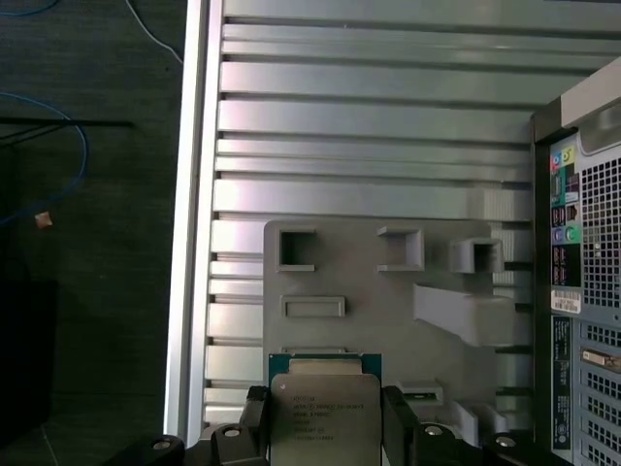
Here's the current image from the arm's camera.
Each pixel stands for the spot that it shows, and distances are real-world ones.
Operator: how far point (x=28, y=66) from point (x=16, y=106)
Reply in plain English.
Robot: Straight line: 13.8 cm.
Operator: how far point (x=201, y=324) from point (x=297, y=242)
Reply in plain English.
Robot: Straight line: 12.0 cm.
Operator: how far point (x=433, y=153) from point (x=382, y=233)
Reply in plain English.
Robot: Straight line: 10.1 cm.
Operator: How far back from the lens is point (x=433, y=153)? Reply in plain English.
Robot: Its depth is about 37.6 cm.
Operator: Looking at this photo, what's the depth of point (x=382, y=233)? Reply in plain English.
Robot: It's 34.5 cm away.
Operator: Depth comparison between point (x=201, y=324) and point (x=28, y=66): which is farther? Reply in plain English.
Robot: Point (x=28, y=66).
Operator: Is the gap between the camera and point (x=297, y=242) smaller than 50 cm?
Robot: Yes
